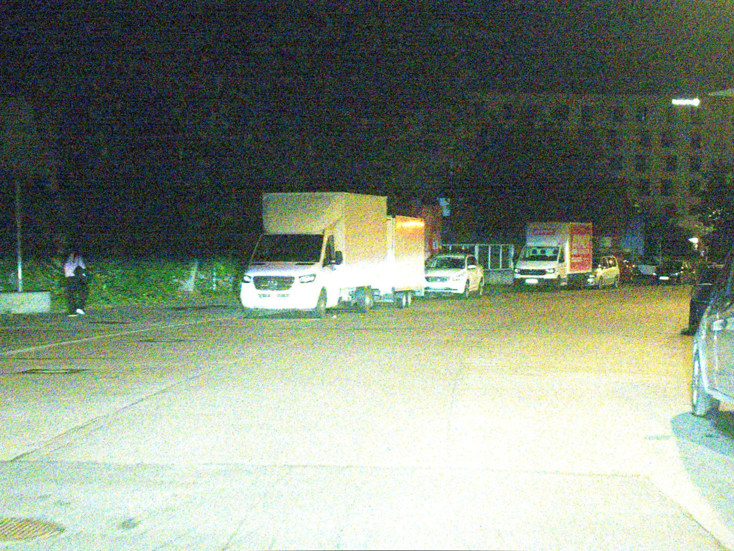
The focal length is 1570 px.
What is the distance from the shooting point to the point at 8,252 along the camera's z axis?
129 feet

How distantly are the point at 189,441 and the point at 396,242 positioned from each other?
30544mm

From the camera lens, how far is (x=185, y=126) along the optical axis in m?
44.3

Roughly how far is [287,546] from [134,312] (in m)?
32.8

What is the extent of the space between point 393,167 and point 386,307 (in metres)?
13.5

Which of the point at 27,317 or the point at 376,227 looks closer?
the point at 27,317

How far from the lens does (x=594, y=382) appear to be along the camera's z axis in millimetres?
20911

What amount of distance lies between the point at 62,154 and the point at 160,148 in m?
6.49

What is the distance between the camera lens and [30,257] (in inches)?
1542

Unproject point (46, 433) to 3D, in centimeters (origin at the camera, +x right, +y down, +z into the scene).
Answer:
(-286, 140, 1408)

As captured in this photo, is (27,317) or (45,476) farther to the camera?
(27,317)

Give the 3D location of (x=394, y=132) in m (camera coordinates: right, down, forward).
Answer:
(1.01, -5.19, 57.55)

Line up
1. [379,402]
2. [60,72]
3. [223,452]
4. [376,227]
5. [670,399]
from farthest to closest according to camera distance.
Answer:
[376,227], [60,72], [670,399], [379,402], [223,452]

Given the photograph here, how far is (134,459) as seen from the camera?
1227 centimetres

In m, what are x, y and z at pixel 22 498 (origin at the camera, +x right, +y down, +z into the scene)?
(-2.23, 1.44, 10.22)

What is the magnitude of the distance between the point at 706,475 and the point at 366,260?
29032 mm

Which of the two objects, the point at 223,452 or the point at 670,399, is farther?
the point at 670,399

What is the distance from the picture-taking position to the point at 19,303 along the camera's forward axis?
37602 mm

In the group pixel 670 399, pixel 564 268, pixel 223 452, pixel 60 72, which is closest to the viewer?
pixel 223 452

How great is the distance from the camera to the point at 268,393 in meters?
18.4

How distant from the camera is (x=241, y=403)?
55.6ft

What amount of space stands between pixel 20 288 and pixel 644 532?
31378mm

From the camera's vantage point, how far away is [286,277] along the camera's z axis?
3811cm
